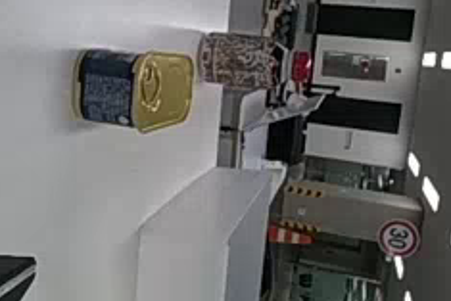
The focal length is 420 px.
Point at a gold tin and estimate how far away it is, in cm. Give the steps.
Location: (162, 69)
Opposite edges: (163, 54), (163, 127)
Span in the image = 127 - 54 = 73 px
Physical span ~ 5.6 cm
Distance from the camera = focal length * physical span / span in the image = 420 * 5.6 / 73 = 32.2 cm
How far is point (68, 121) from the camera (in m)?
0.28
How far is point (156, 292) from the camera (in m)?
0.41
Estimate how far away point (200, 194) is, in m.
0.51
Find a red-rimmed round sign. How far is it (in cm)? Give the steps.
Location: (400, 238)
Opposite edges: (379, 238), (419, 238)
Span in the image = 419 - 379 = 40 px
Physical span ~ 43.5 cm
Distance from the camera = focal length * physical span / span in the image = 420 * 43.5 / 40 = 456.8 cm
